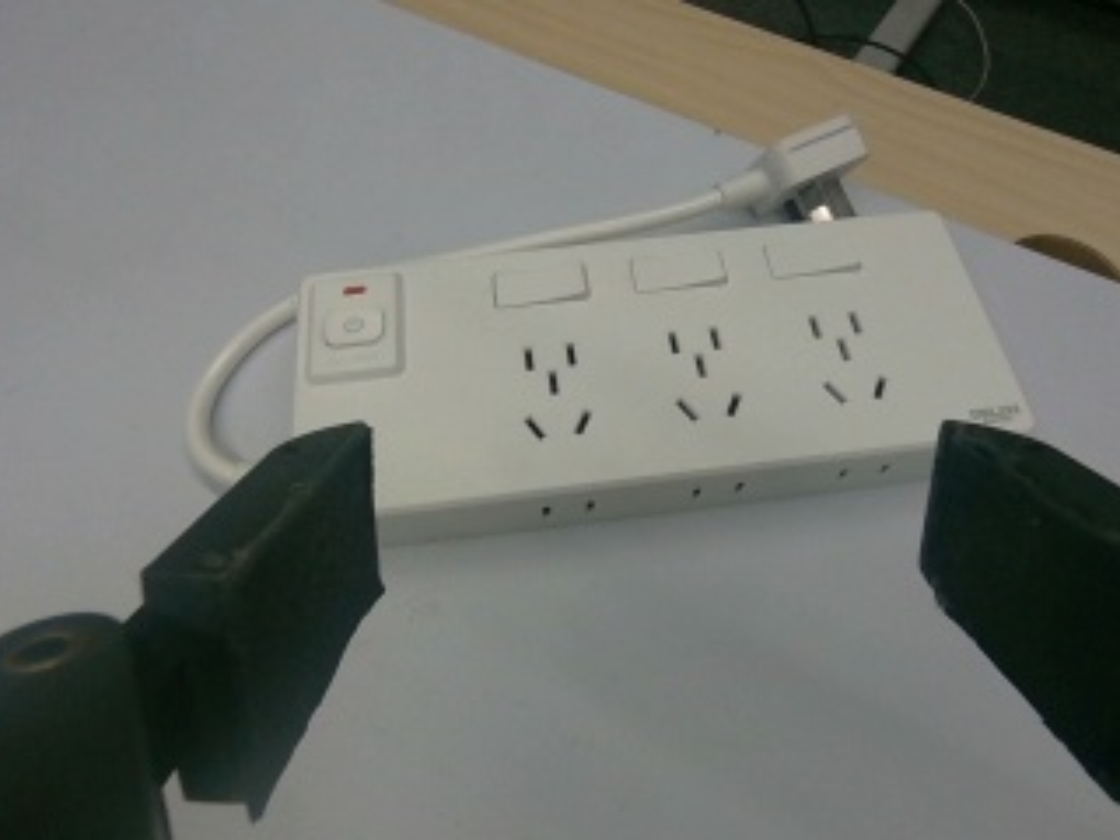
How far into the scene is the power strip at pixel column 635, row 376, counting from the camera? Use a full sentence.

In camera coordinates, the power strip at pixel column 635, row 376 has a depth of 225 millimeters.

